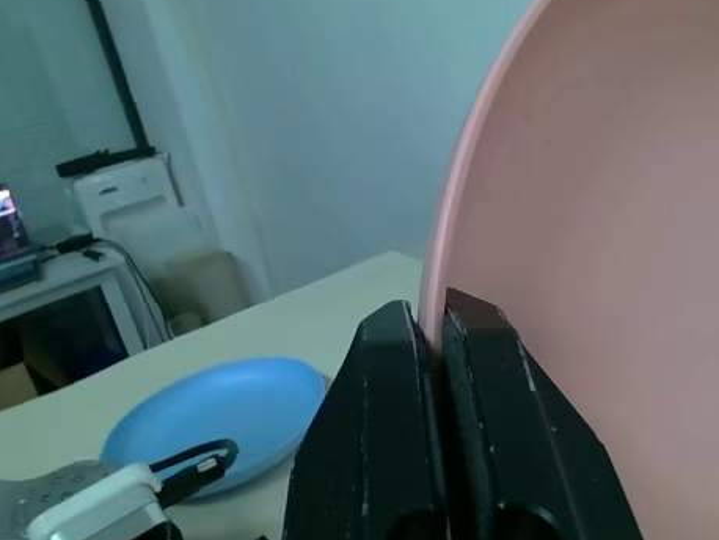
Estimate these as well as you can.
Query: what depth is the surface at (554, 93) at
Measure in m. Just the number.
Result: 0.110
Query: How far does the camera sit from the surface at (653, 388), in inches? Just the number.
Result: 5.0
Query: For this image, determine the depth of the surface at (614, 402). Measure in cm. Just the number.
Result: 12.4
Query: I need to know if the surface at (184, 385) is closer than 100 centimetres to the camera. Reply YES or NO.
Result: YES.
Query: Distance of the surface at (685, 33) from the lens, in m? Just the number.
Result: 0.129
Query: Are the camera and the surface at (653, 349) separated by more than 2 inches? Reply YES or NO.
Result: YES.
